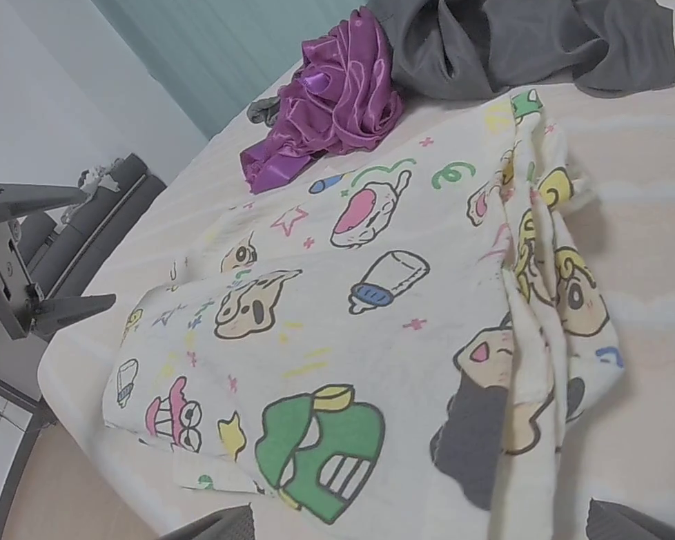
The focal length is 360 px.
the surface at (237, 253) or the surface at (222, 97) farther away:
The surface at (222, 97)
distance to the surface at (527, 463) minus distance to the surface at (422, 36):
-21.2 cm
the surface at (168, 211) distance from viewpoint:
68.8 cm
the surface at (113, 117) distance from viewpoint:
202.6 cm
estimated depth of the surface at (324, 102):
37.8 cm
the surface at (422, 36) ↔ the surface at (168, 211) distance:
56.8 cm
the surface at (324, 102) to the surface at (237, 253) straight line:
22.1 cm
